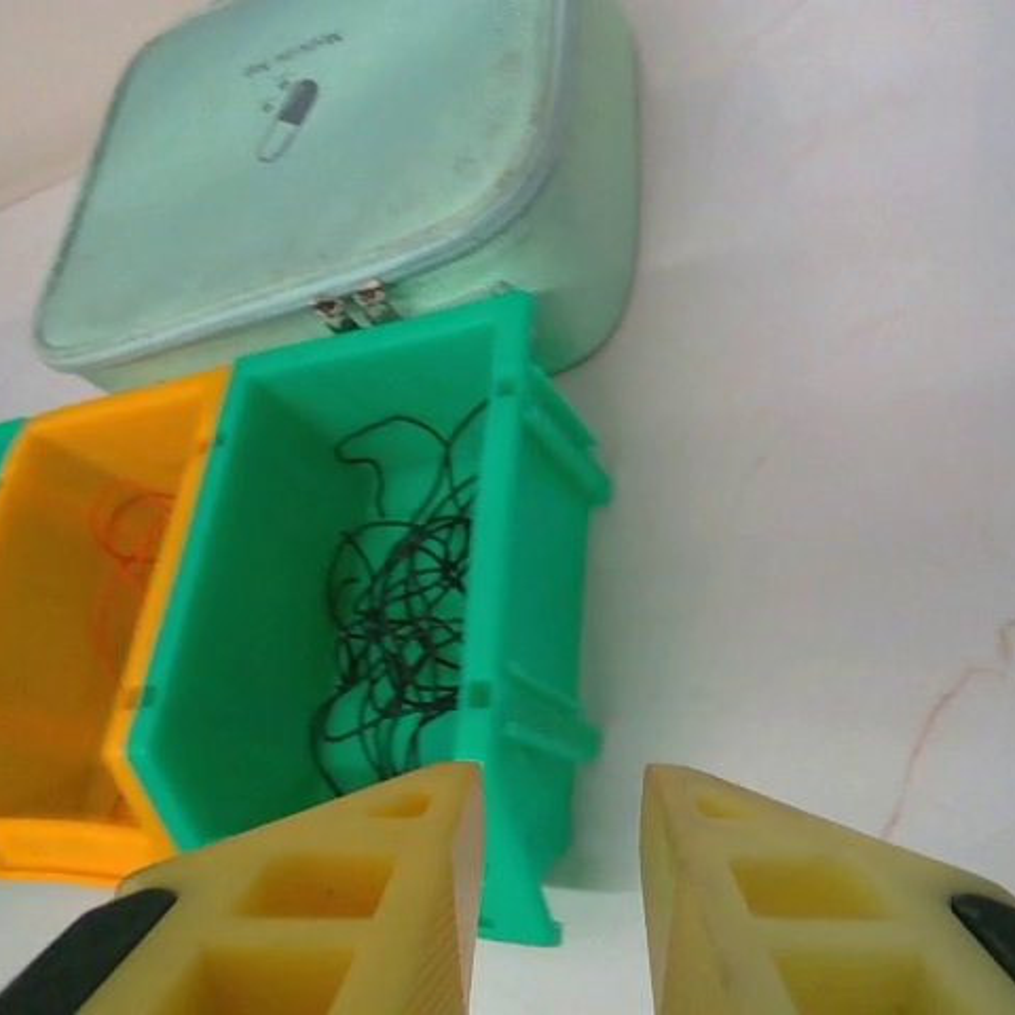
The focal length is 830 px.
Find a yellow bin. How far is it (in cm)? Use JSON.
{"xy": [20, 707], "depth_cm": 32.9}
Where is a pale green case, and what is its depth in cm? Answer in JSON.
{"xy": [316, 168], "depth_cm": 31.9}
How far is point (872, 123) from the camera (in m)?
0.321
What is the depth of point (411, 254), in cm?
27.1
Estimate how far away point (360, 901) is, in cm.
7.2
